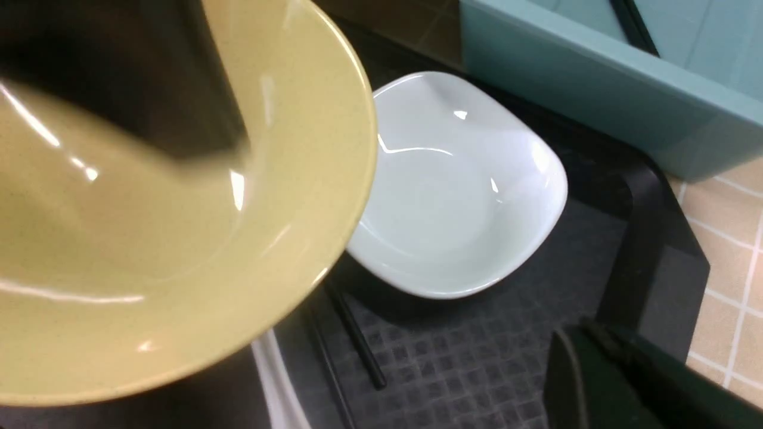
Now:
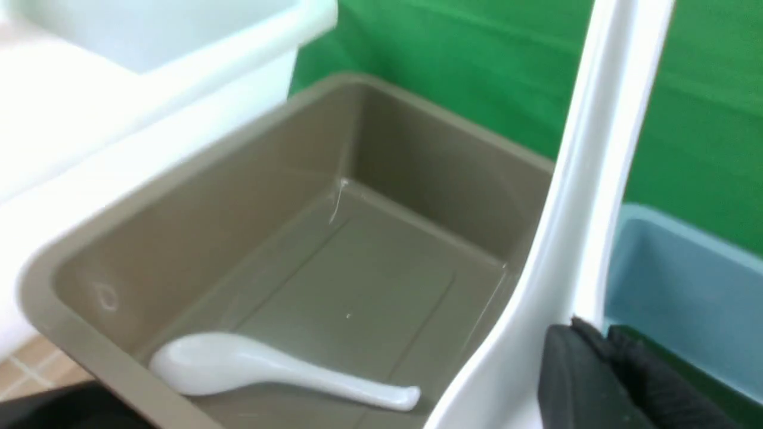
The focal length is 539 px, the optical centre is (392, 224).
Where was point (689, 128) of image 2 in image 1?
out of view
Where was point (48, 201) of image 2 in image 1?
out of view
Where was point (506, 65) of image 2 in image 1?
out of view
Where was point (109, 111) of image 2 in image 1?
out of view
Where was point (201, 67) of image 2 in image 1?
out of view
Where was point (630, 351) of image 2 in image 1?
on the gripper
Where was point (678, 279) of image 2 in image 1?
out of view
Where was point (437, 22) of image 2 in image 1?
out of view
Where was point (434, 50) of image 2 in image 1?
out of view
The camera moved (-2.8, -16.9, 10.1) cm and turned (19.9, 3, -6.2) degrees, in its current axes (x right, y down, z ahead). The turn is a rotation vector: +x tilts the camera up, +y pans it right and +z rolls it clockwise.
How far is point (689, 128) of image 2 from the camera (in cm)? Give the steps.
In image 1: out of view, so can't triangulate
Estimated depth ≈ 34.4 cm
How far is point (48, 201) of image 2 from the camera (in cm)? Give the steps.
In image 1: out of view, so can't triangulate
Estimated depth ≈ 29.5 cm
